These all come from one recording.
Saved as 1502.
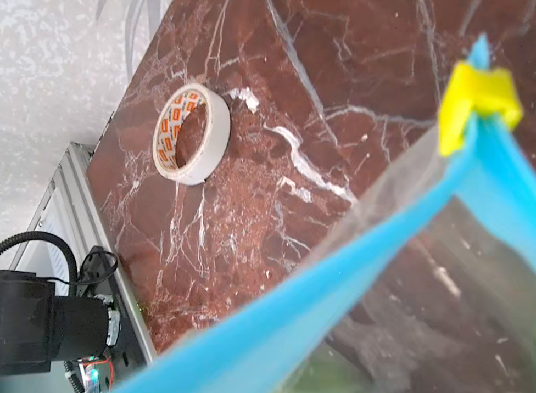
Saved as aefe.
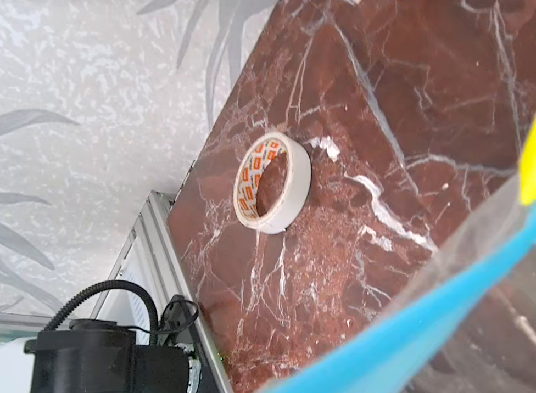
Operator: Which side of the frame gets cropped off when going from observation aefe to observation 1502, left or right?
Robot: left
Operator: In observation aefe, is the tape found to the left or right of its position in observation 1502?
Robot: right
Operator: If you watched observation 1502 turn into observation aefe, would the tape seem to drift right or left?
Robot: right
